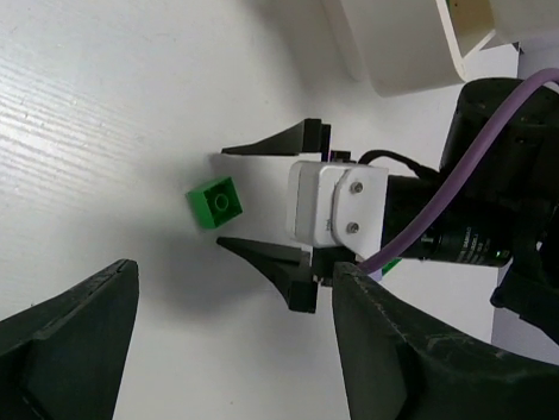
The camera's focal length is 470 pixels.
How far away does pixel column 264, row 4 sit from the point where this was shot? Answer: about 42.9 cm
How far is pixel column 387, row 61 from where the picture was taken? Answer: about 39.8 cm
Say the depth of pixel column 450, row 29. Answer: about 36.0 cm
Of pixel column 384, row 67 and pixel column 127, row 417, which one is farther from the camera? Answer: pixel column 384, row 67
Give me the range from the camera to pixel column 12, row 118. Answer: about 27.7 cm
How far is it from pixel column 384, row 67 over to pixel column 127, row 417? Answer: about 34.5 cm
